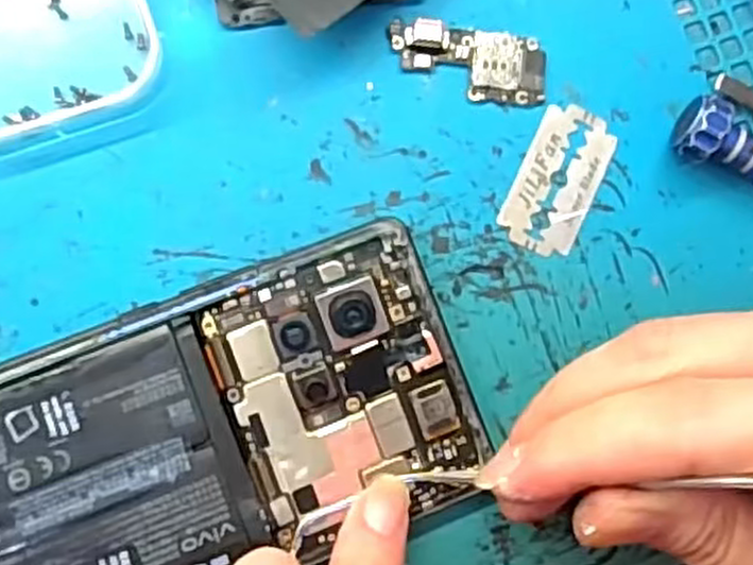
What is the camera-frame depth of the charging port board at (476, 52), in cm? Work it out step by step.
Edge pixels: (390, 48), (545, 78)
Physical span across the line of sight ≈ 4.4 cm
Span in the image = √((545 - 390)² + (78 - 48)²) = 158 px
Focal length ≈ 820 px
Distance from the camera = focal length × physical span / span in the image = 820 × 4.4 / 158 = 22.8 cm
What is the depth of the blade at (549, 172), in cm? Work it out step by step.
Edge pixels: (589, 111), (526, 251)
Physical span across the line of sight ≈ 4.2 cm
Span in the image = √((589 - 526)² + (251 - 111)²) = 154 px
Distance from the camera = focal length × physical span / span in the image = 820 × 4.2 / 154 = 22.4 cm
